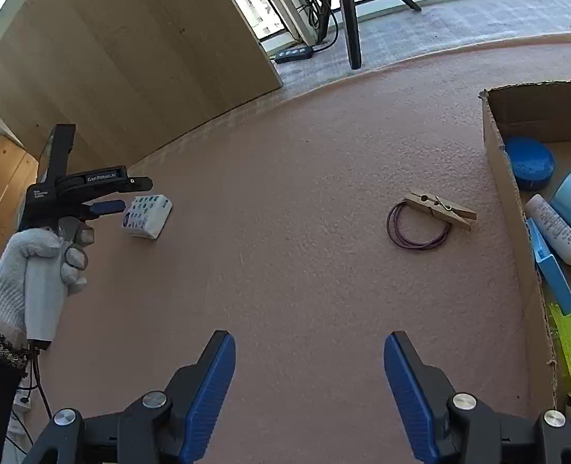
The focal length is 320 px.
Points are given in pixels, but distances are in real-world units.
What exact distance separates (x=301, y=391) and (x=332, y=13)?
0.559 m

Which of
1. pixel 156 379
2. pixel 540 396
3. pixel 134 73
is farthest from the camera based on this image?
pixel 134 73

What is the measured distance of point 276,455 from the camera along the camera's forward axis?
0.660 ft

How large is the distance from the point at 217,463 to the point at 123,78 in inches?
21.15

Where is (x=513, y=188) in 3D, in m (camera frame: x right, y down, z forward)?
(0.132, -0.028, 0.153)

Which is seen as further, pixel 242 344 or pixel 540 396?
pixel 242 344

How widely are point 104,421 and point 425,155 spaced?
29.4cm

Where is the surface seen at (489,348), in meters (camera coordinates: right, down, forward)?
(0.133, 0.075, 0.171)

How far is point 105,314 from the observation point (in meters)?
0.390

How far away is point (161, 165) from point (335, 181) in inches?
13.01

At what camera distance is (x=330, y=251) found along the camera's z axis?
0.268 metres

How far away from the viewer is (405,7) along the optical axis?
0.422 meters

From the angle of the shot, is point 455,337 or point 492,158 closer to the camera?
point 455,337

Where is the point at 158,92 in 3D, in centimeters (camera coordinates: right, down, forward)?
(-20.6, -22.6, 45.7)

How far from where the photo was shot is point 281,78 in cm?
44.9

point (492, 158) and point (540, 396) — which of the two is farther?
point (492, 158)

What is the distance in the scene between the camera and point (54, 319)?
26.7 centimetres

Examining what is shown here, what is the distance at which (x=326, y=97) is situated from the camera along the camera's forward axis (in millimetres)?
378

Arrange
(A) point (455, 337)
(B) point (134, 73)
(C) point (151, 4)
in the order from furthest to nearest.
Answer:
(B) point (134, 73), (C) point (151, 4), (A) point (455, 337)

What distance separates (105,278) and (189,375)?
42.3 centimetres

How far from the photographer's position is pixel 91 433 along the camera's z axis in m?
0.062

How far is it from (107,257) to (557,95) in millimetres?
592

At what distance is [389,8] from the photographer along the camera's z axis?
428 millimetres
